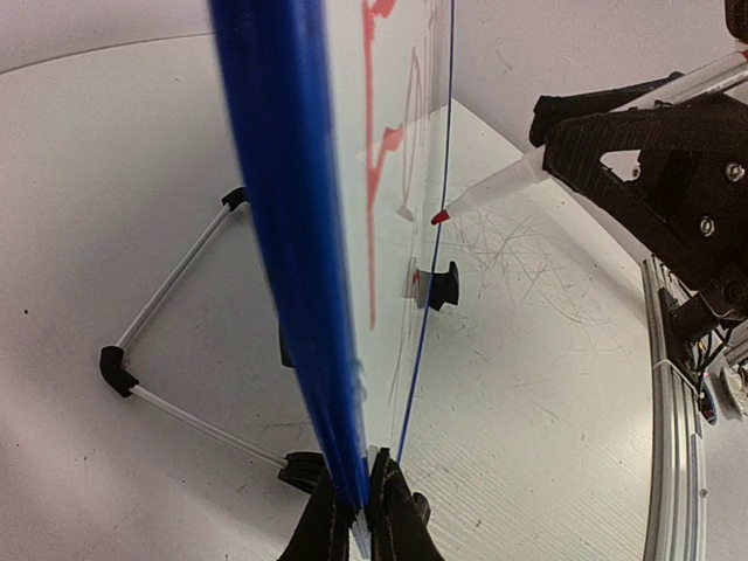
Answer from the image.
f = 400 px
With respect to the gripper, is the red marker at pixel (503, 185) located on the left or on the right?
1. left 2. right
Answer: 2. right
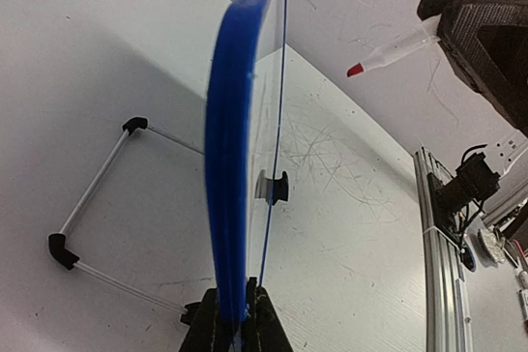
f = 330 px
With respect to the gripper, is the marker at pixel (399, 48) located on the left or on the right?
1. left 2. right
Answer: 2. right
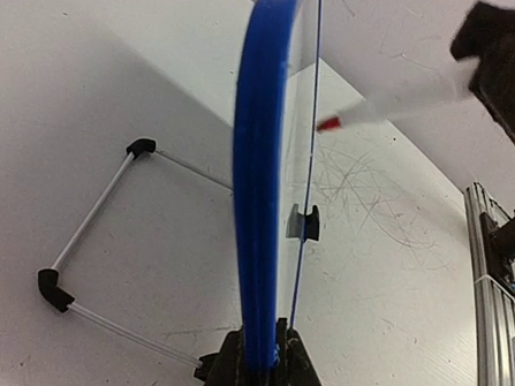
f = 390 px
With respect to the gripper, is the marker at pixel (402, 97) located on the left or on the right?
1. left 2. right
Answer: 2. right
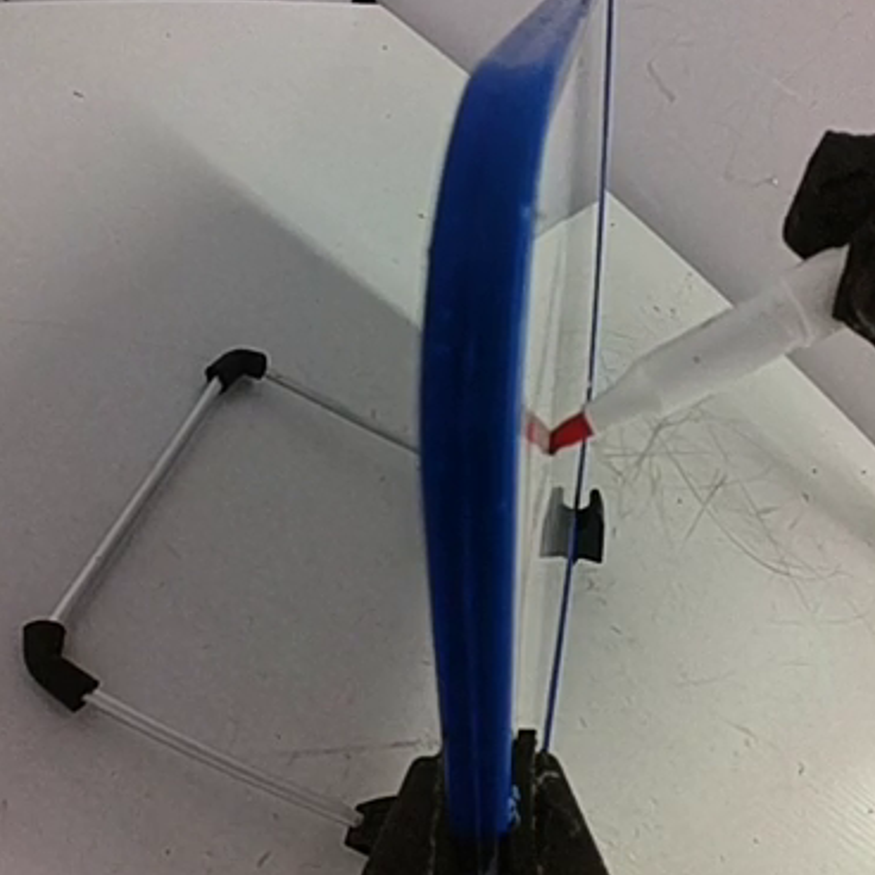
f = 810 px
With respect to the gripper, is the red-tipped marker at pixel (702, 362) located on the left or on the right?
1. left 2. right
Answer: 2. right
